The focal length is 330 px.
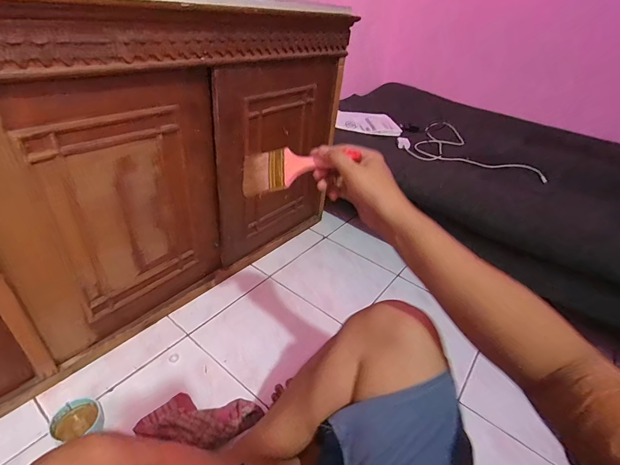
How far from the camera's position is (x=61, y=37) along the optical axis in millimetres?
481

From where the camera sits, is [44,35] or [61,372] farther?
[61,372]

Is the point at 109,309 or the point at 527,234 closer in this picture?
the point at 109,309

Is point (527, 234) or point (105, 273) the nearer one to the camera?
point (105, 273)

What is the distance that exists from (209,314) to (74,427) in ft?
1.18

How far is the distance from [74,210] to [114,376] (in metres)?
0.40

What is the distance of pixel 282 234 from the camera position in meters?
1.20

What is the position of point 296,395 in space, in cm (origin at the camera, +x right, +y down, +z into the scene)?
(-2.2, 26.1, 53.2)

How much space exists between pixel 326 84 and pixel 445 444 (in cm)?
96.0

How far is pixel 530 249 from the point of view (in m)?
0.96

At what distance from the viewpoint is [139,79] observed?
60.2 centimetres

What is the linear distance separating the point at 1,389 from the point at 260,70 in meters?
0.87

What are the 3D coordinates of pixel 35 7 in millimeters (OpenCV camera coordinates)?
(-366, -300, 444)

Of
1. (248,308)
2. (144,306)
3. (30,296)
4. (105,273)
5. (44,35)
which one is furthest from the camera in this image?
(248,308)

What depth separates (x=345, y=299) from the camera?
3.297 feet

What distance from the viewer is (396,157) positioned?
1.32 meters

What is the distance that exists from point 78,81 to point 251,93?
371mm

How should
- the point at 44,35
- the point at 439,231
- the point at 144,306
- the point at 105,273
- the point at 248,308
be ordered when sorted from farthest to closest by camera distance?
1. the point at 248,308
2. the point at 144,306
3. the point at 105,273
4. the point at 44,35
5. the point at 439,231

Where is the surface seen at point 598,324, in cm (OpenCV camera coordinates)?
(87.3, 27.9, 100.6)

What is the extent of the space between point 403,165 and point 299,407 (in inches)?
40.69

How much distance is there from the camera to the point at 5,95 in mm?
468

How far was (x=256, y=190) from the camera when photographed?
19.39 inches

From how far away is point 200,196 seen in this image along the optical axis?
0.83m
